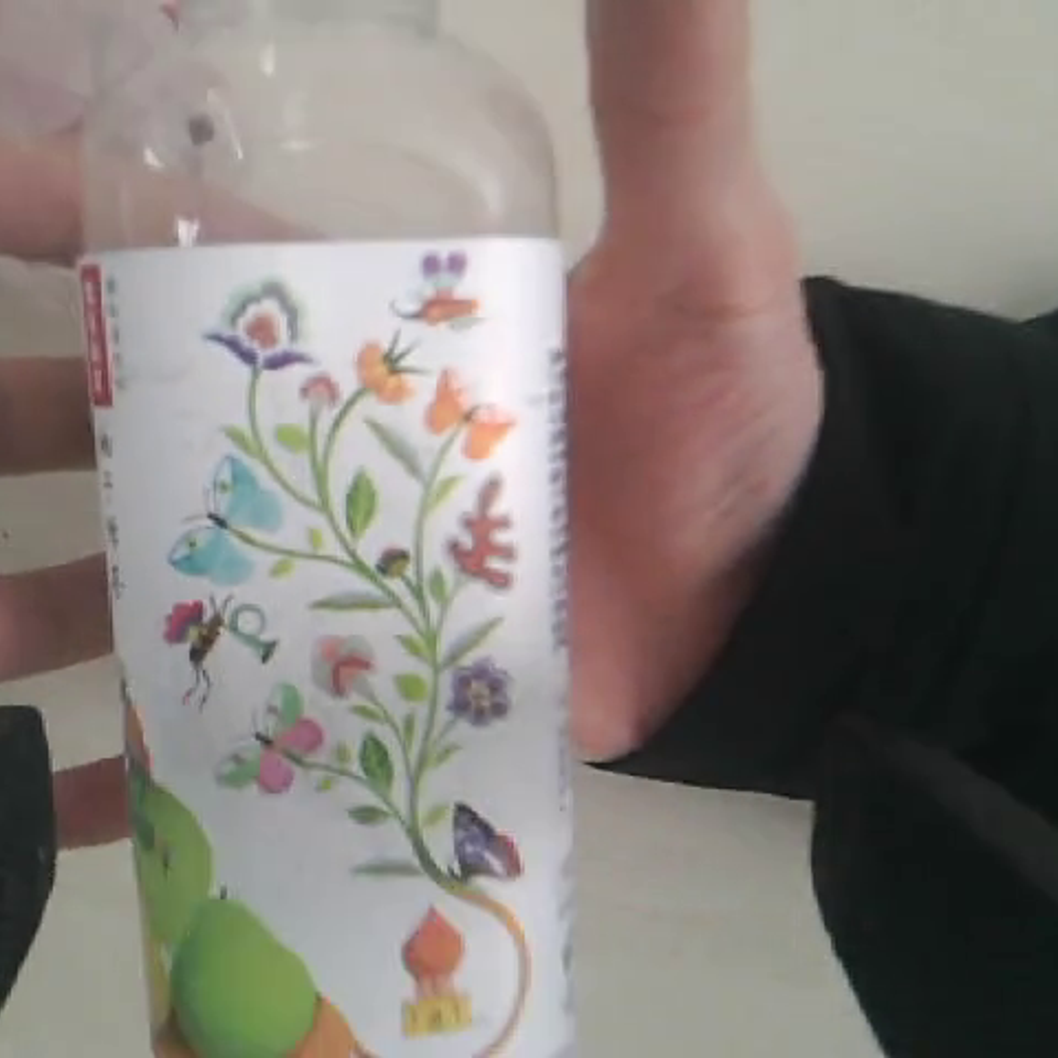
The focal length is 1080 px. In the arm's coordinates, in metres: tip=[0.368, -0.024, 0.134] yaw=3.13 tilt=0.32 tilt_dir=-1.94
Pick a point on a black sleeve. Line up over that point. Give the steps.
Black sleeve: pixel (966, 554)
Going straight down, the gripper lands at: (446, 792)
Gap right in the picture ≈ 0.081 m
Gap up in the picture ≈ 0.023 m
Picture right, in the arm's axes = (cos(yaw), sin(yaw)) = (cos(3.13), sin(3.13)) = (-1.000, 0.012)
Picture up, in the arm's axes = (-sin(yaw), cos(yaw)) = (-0.012, -1.000)
Move = gap right · picture right + gap up · picture up = 0.081 · (-1.000, 0.012) + 0.023 · (-0.012, -1.000) = (-0.081, -0.022) m
Target = tip + move = (0.368, -0.024) + (-0.081, -0.022) = (0.287, -0.046) m
Distance to move = √((-0.081)² + (-0.022)²) = 0.084 m
Lined up to begin with (within 0.02 m)? 0.084 ≥ 0.02, so no
